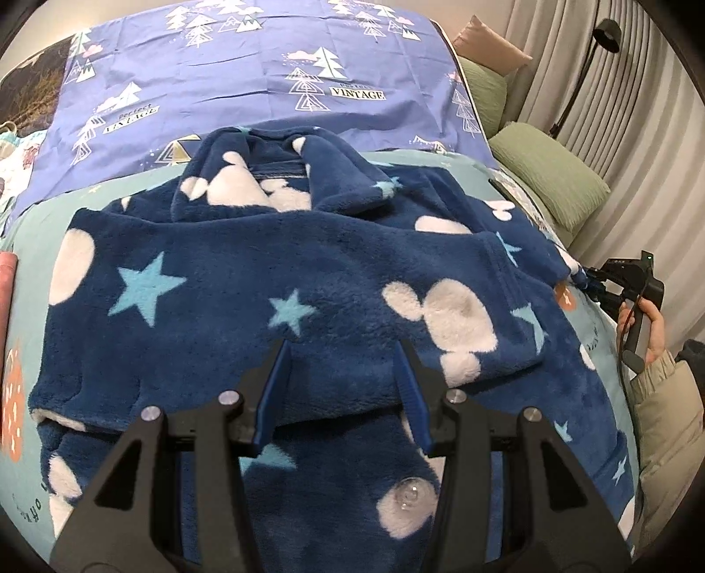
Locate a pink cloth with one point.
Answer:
(7,300)

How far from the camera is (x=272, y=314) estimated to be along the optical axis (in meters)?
0.140

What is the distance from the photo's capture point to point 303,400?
0.363ft

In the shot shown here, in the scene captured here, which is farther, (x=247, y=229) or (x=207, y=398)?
(x=247, y=229)

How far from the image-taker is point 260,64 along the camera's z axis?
0.526 metres

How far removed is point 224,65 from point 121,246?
2.227ft

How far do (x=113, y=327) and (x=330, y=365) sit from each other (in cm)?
12.7

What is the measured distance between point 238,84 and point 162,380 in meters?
0.664

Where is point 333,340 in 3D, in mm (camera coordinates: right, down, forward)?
(-4, 32, 136)

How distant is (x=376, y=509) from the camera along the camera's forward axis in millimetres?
86

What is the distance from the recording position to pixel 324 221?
174 millimetres

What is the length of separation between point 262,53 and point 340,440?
84.8 cm

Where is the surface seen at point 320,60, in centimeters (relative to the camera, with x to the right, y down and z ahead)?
(-6.1, -62.4, 58.9)

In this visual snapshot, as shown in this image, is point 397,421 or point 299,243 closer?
point 397,421

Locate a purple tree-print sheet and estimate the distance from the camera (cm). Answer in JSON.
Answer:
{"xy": [265, 79], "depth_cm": 51.5}

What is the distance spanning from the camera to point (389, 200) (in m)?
0.234

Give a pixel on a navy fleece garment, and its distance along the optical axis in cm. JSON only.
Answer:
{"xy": [273, 273], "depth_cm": 15.4}

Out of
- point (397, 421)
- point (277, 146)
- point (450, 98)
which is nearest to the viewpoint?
point (397, 421)

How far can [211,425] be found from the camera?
0.062 meters

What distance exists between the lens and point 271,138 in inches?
11.53
